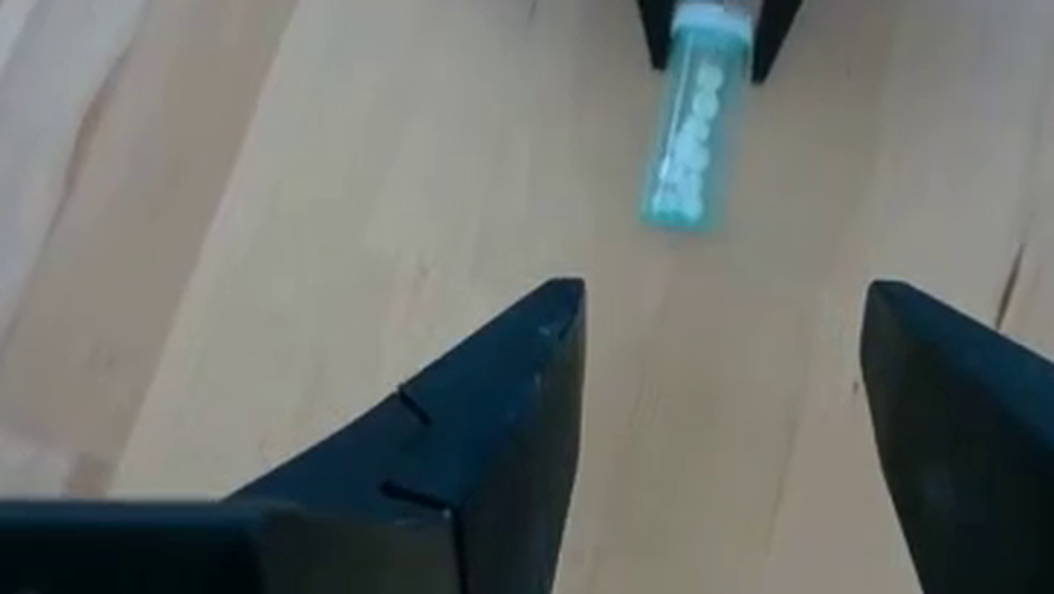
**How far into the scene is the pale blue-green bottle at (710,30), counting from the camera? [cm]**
~26.0 cm

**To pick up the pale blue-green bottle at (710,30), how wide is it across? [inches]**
~0.9 in

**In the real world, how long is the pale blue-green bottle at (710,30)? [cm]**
~6.3 cm

